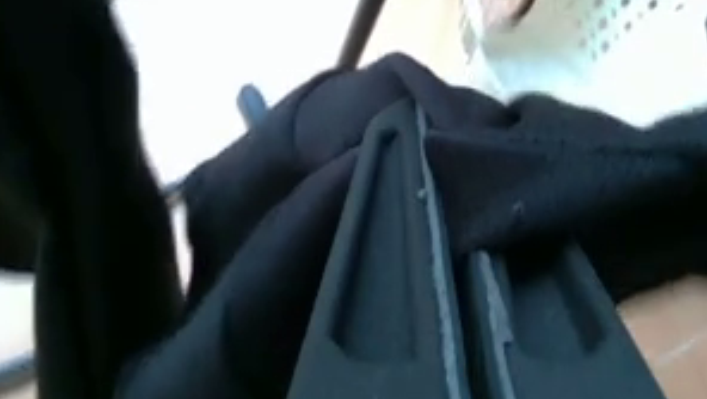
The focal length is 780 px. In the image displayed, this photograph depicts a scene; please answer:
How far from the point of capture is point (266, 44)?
4.400 ft

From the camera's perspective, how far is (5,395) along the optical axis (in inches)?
43.10

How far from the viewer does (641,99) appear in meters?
1.240

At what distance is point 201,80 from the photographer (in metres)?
1.297

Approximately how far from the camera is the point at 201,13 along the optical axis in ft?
4.390

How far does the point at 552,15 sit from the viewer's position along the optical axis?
1304mm

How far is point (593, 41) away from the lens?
129.9cm

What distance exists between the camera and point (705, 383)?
1271 mm
